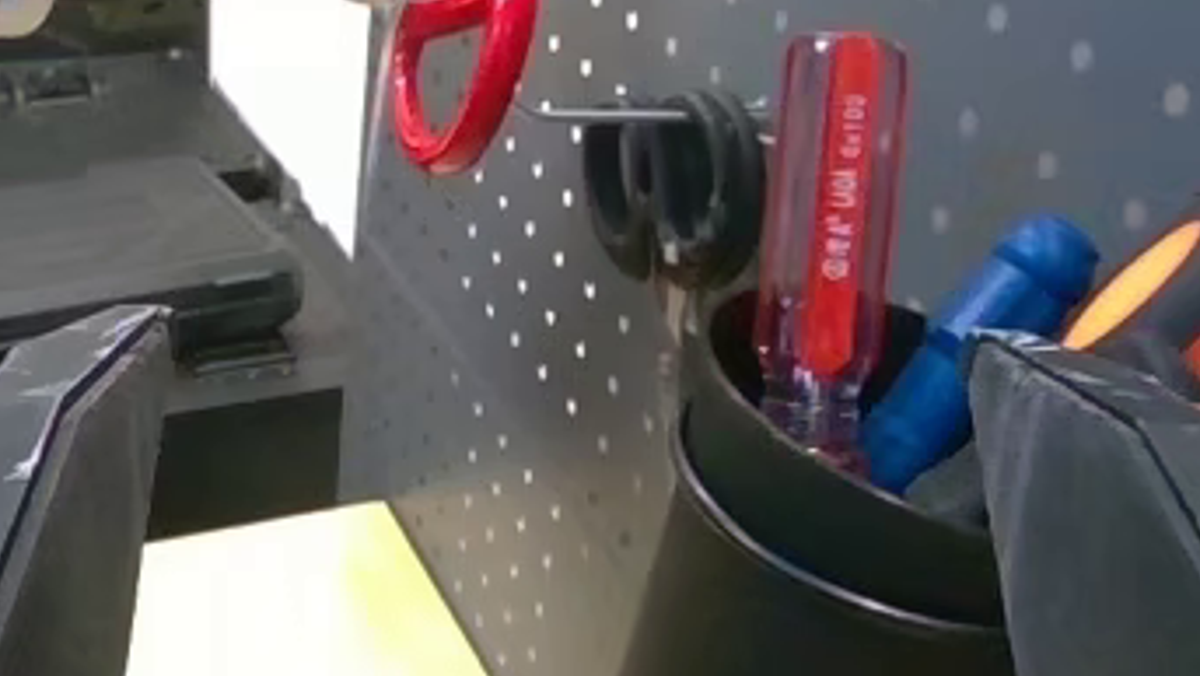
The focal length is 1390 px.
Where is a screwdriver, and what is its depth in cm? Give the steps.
Position in the image: (834, 194)
Endpoints: (765, 240), (891, 253)
Size in pixels = √((891 - 765)² + (253 - 240)²) = 127 px
True size ≈ 2.3 cm
Depth = focal length · true size / size in pixels = 1390 · 2.3 / 127 = 25.2 cm
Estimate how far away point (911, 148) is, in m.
0.331
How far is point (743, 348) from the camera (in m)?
0.272
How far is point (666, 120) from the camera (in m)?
0.361
